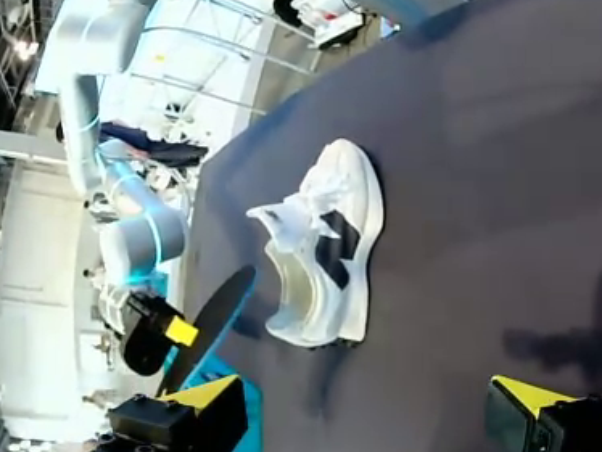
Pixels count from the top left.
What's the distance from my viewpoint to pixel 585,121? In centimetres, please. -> 23.5 centimetres
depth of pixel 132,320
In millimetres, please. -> 433 millimetres
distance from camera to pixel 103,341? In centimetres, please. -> 578.1 centimetres
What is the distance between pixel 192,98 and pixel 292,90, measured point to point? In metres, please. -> 3.055 metres
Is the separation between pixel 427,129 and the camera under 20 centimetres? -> no
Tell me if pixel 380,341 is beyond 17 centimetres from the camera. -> yes
